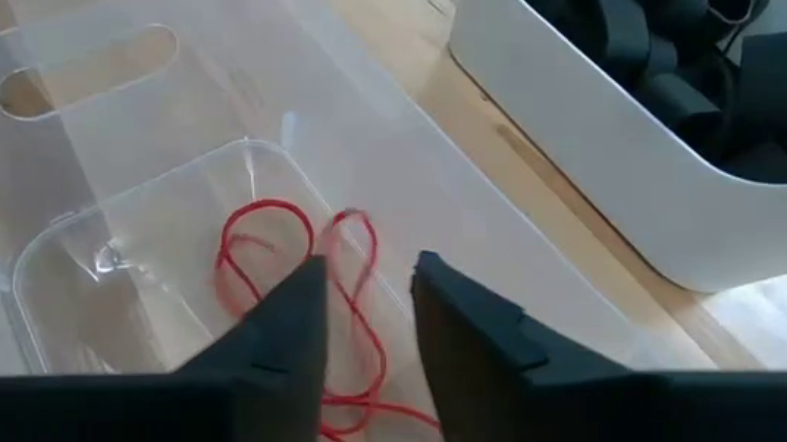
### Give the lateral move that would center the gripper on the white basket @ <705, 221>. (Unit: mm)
125 millimetres right, more or less.

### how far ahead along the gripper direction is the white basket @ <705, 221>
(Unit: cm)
Something like 6.1 centimetres.

